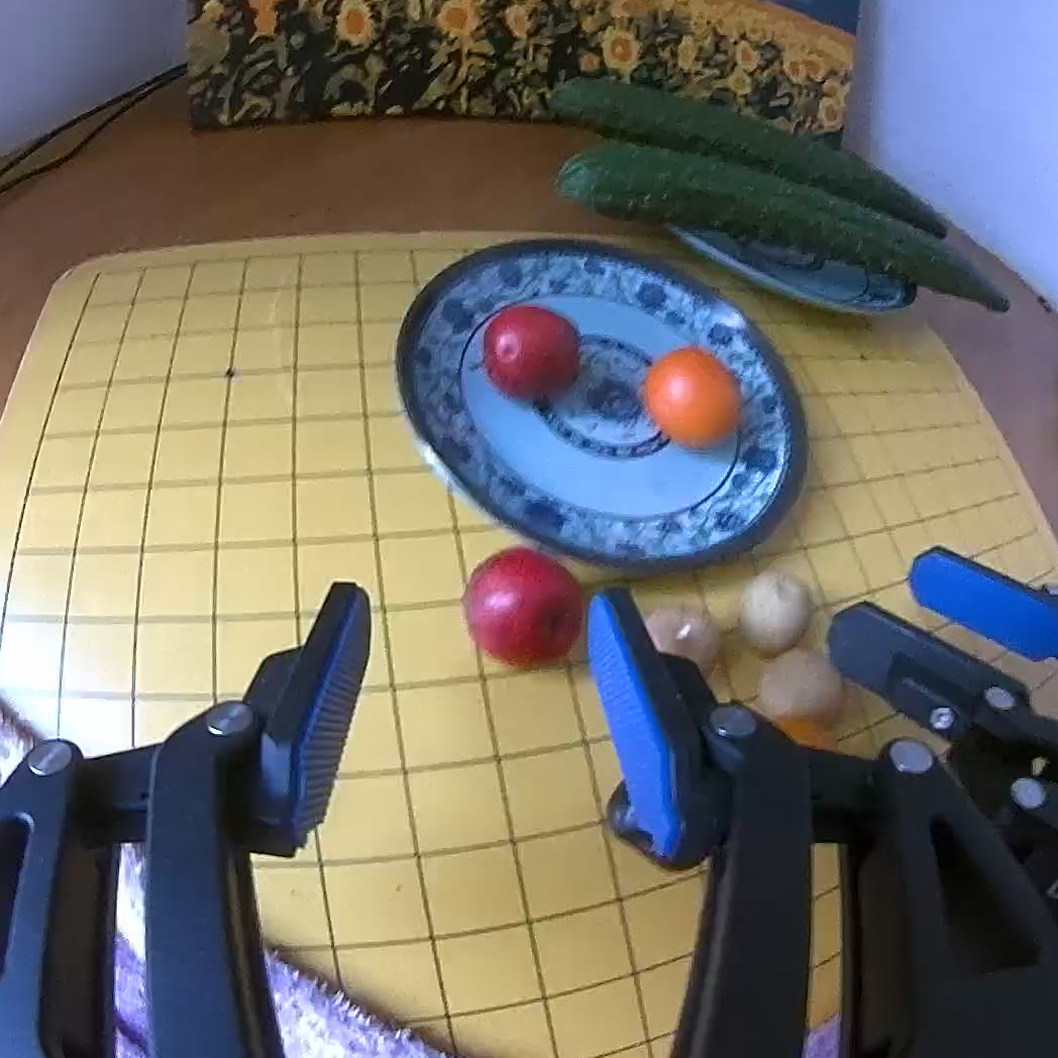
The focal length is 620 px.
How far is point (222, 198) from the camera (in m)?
0.278
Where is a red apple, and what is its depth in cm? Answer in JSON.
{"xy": [526, 607], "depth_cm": 14.0}
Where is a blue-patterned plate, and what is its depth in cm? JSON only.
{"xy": [582, 474], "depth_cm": 19.3}
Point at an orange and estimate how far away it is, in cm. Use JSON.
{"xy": [694, 402], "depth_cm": 18.6}
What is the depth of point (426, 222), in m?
0.278
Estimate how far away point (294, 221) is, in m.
0.270
